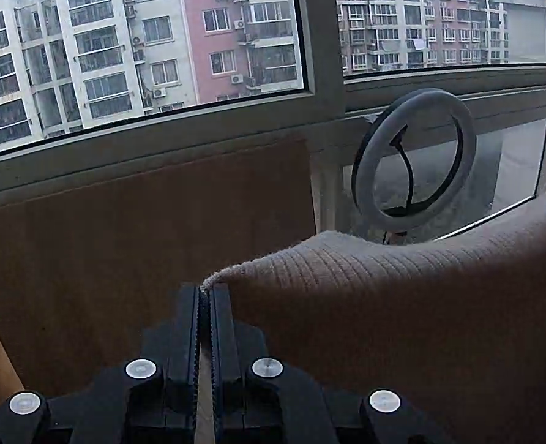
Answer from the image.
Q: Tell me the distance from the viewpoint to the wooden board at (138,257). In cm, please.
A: around 50.2 cm
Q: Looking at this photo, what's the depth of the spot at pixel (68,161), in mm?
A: around 436 mm
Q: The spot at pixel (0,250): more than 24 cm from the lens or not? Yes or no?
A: yes
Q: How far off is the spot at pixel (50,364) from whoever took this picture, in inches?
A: around 19.8 in
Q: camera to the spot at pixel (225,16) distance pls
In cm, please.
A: around 45.7 cm
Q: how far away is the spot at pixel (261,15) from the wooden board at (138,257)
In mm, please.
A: around 385 mm
